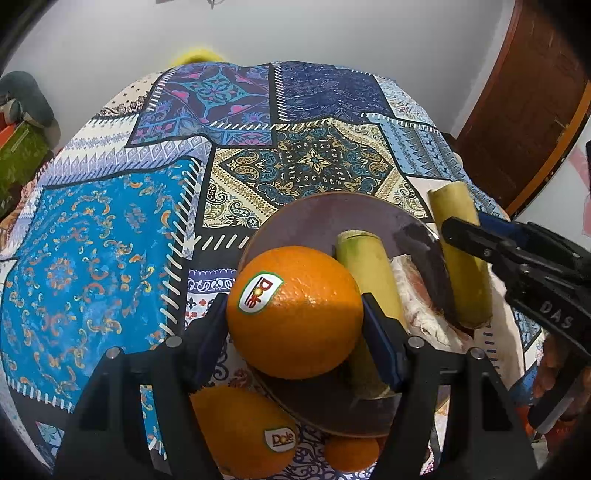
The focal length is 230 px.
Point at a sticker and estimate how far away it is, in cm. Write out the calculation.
Location: (261, 289)
Endpoints: (244, 311), (272, 273)
Size in pixels = √((272 - 244)² + (311 - 273)²) = 47 px
True size ≈ 1.9 cm
Depth = focal length · true size / size in pixels = 230 · 1.9 / 47 = 9.3 cm
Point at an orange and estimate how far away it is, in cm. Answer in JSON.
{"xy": [294, 312], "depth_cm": 8.4}
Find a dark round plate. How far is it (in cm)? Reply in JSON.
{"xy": [323, 400], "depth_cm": 10.5}
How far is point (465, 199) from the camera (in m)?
0.119
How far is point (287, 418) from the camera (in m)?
0.085
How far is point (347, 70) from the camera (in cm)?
36.5
